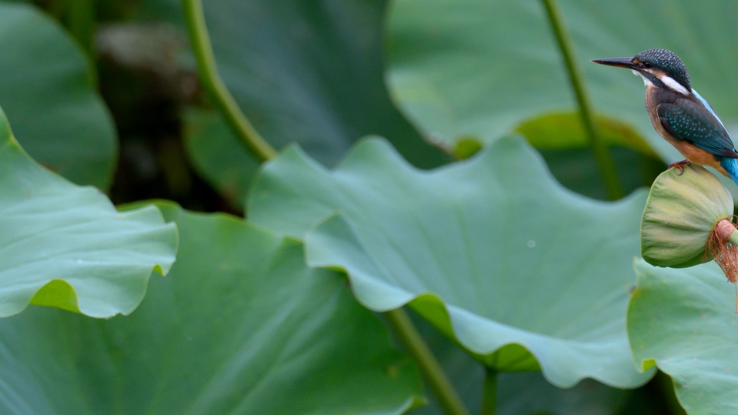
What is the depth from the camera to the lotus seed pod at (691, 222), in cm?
801.6
